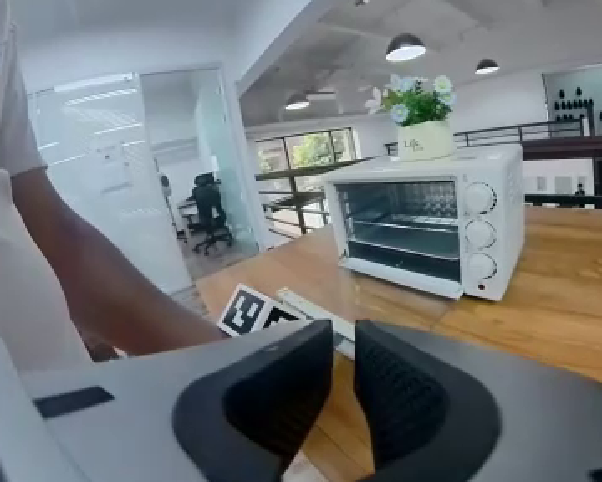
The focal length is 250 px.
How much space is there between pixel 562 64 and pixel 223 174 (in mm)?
6542

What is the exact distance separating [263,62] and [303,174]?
1.315 metres

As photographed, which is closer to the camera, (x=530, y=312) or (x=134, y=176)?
(x=530, y=312)

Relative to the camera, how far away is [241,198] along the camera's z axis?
3196mm

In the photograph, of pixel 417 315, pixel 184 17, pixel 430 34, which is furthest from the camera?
pixel 430 34

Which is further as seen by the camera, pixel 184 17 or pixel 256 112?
pixel 256 112

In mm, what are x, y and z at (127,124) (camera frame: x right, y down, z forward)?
(-1881, -1128, 2301)

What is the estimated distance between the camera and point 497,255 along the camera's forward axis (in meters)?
0.347

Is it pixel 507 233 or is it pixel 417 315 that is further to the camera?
pixel 417 315

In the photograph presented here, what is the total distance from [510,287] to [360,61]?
589.4 centimetres

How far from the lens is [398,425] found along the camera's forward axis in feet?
0.254

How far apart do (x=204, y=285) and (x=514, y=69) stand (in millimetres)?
6287

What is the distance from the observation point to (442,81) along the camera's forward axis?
0.359 metres

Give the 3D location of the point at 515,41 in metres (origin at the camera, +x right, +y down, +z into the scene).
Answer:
(4.143, -3.856, 2.821)

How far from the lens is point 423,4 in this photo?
2709mm

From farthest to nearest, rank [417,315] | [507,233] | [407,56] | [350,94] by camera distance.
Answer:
[350,94], [407,56], [417,315], [507,233]

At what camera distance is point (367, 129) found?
18.509 feet

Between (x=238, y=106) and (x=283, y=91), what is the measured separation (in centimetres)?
264.6

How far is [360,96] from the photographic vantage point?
530.8 cm

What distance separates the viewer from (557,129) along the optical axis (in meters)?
3.256

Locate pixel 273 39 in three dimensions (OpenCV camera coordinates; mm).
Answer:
(-326, -1796, 1862)

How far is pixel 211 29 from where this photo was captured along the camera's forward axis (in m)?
2.406

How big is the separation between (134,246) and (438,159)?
2.980 m
